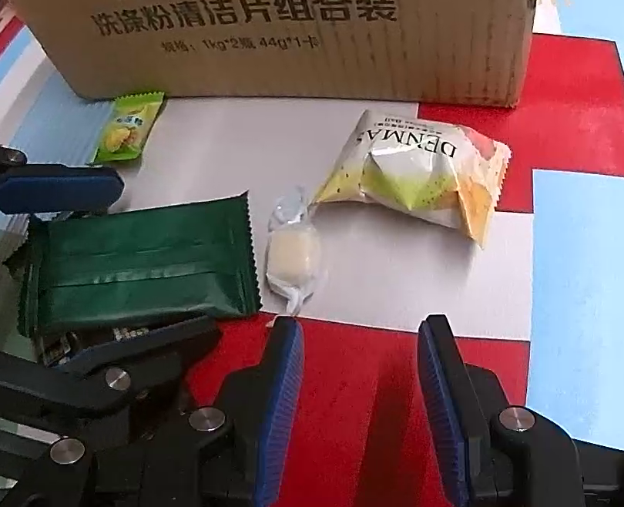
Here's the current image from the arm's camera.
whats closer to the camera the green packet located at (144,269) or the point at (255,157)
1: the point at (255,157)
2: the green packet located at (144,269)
2
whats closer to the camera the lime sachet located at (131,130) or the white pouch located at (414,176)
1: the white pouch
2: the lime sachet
1
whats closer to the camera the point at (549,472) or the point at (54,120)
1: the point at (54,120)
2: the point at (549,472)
2
